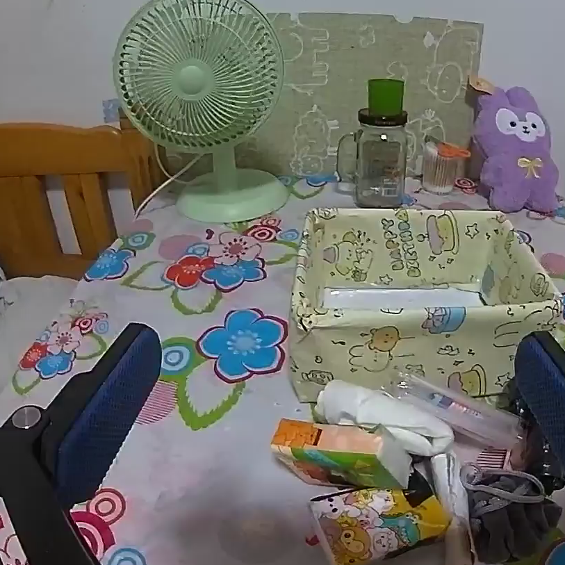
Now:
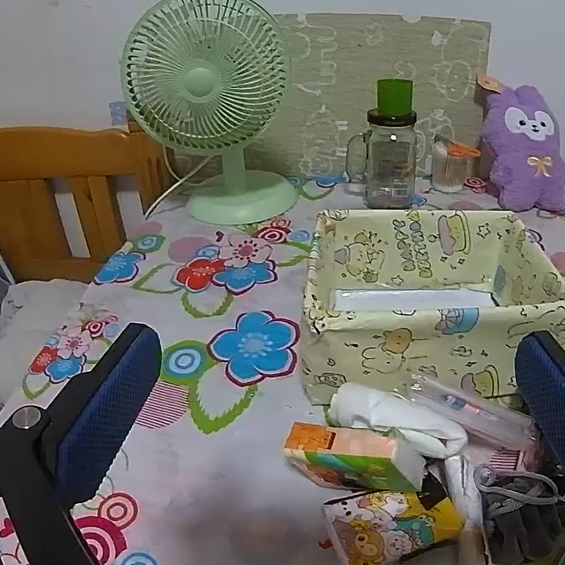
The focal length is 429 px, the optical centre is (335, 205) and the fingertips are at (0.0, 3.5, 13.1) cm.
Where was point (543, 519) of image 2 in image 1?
[529, 518]
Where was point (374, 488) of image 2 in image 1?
[360, 485]
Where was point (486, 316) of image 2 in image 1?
[472, 315]
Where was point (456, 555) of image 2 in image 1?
[444, 553]
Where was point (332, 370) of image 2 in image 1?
[319, 367]
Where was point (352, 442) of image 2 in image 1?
[339, 439]
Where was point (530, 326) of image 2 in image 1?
[518, 326]
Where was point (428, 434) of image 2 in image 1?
[414, 431]
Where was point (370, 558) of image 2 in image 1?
[356, 554]
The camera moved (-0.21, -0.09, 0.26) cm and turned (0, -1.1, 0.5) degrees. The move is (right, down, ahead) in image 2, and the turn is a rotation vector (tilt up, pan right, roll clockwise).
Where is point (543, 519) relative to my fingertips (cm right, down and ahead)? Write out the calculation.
In image 1: (529, 518)
Lens distortion: too large to triangulate
Depth by eye ≈ 17.6 cm
Right of the camera ≈ 12.0 cm
Down from the camera ≈ 18.2 cm
Offset = (right, down, depth) - fingertips = (12.0, 18.2, 17.6) - (0.0, 3.5, 13.1) = (12.0, 14.7, 4.5) cm
Between the fingers? no
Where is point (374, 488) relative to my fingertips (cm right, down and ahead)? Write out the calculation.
In image 1: (360, 485)
Lens distortion: too large to triangulate
Depth by eye ≈ 22.2 cm
Right of the camera ≈ 2.4 cm
Down from the camera ≈ 17.5 cm
Offset = (right, down, depth) - fingertips = (2.4, 17.5, 22.2) - (0.0, 3.5, 13.1) = (2.4, 14.0, 9.1) cm
Between the fingers? no
